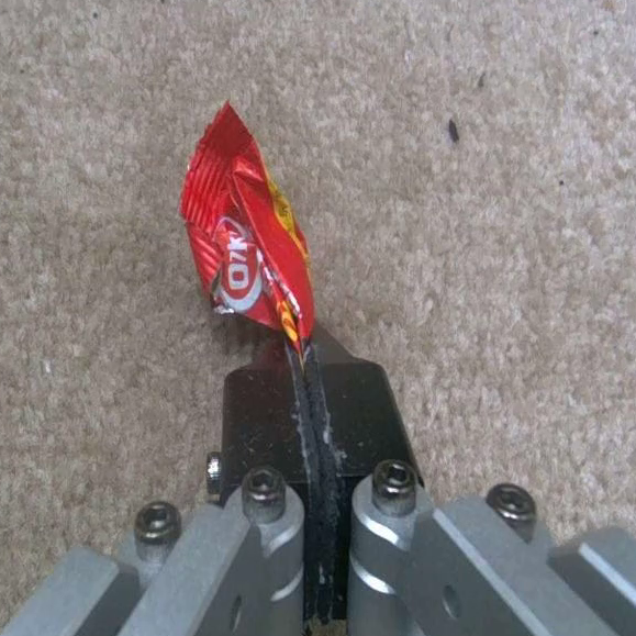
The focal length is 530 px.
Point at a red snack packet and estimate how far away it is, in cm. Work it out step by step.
Pixel: (245, 236)
Edge pixels: (194, 260), (292, 215)
Span in the image = sqrt((292 - 194)^2 + (260 - 215)^2) = 108 px
Actual span: about 2.3 cm
Depth = focal length * actual span / span in the image = 530 * 2.3 / 108 = 11.3 cm
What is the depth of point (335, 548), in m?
0.10
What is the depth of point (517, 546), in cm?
7.3
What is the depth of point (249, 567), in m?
0.08
